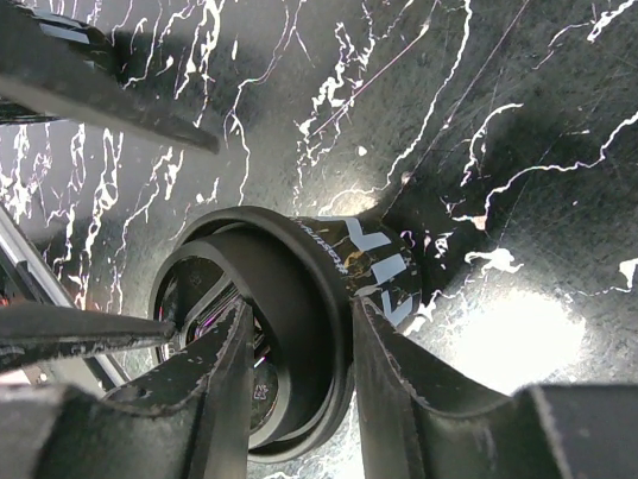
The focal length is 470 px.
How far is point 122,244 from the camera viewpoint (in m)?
0.37

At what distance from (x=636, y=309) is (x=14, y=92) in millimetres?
219

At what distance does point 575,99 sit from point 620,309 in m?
0.08

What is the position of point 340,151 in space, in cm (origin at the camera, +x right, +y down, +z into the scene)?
(1.1, -4.5, 24.0)

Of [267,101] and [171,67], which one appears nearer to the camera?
[267,101]

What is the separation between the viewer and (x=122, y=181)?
0.35 m

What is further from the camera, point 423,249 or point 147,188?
point 147,188

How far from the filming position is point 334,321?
0.458 ft

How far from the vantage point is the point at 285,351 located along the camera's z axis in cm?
13.3

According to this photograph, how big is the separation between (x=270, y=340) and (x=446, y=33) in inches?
5.92

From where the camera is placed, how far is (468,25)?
194 mm

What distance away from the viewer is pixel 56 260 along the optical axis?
44.3 centimetres

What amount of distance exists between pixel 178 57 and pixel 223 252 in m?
0.20

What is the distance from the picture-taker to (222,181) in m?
0.29

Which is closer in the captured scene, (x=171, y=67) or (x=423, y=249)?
(x=423, y=249)

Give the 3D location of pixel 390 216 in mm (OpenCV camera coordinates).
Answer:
(35, -11, 229)

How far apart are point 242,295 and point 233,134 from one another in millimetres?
165

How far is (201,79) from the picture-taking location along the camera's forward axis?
289mm

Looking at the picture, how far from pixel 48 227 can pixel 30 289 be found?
0.09m

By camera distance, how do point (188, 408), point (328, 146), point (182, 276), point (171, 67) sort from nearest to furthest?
1. point (188, 408)
2. point (182, 276)
3. point (328, 146)
4. point (171, 67)

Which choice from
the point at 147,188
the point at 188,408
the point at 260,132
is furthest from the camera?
the point at 147,188

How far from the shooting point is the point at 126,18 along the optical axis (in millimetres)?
321

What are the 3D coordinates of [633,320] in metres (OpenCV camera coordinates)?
(0.120, 0.031, 0.177)
